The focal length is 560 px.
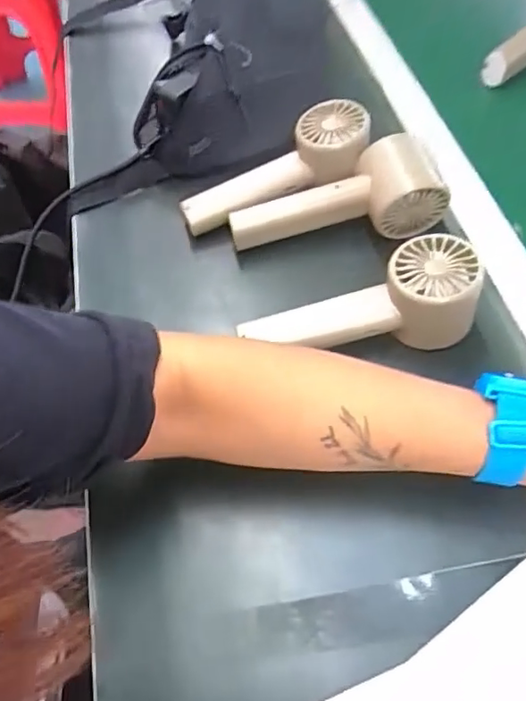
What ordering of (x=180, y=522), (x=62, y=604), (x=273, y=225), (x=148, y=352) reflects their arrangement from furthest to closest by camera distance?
(x=273, y=225)
(x=180, y=522)
(x=148, y=352)
(x=62, y=604)

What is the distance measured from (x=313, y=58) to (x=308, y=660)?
565 mm

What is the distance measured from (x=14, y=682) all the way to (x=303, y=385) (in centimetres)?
18.1

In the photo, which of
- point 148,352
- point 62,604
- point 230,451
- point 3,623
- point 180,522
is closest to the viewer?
point 3,623

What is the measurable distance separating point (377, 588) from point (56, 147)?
0.728 metres

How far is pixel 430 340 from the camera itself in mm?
401

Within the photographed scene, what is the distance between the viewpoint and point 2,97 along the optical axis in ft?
5.176

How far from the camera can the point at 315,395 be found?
0.954ft

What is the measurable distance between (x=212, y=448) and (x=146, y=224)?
0.962 ft

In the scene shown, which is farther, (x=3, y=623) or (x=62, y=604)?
(x=62, y=604)

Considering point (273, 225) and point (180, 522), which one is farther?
point (273, 225)

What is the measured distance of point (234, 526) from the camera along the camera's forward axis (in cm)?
34.3

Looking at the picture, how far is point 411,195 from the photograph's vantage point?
423 millimetres

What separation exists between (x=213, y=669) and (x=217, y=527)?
76mm

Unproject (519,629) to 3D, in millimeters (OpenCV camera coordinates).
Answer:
(131, 146, 316)

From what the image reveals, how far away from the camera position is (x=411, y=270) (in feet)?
1.234

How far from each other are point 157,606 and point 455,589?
16.6 cm

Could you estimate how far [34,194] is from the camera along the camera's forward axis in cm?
77.9

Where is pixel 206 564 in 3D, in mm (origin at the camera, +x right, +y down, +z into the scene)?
(-35, 128, 331)

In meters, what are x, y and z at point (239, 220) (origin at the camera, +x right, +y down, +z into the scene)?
(-0.021, -0.103, 0.440)

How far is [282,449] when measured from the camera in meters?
0.299

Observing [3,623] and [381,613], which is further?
[381,613]

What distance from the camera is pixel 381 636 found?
1.027ft
